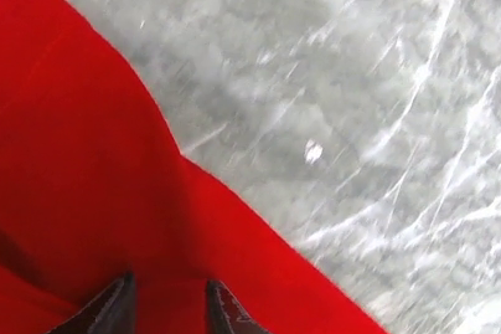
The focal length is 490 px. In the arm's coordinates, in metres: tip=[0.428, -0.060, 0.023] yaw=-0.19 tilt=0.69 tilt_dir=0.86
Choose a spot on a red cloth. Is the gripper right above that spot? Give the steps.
Red cloth: pixel (17, 175)
Where the gripper would land: (159, 279)
Gap right in the picture ≈ -0.041 m
Gap up in the picture ≈ 0.037 m
Picture right, in the arm's axes = (cos(yaw), sin(yaw)) = (cos(-0.19), sin(-0.19)) = (0.982, -0.189)
Picture up, in the arm's axes = (-sin(yaw), cos(yaw)) = (0.189, 0.982)
Move = gap right × picture right + gap up × picture up = -0.041 × (0.982, -0.189) + 0.037 × (0.189, 0.982) = (-0.033, 0.044) m
Goal = tip + move = (0.428, -0.060) + (-0.033, 0.044) = (0.395, -0.016) m
Distance to move = √((-0.033)² + 0.044²) = 0.055 m
Lined up (within 0.02 m)? 0.055 ≥ 0.02, so no
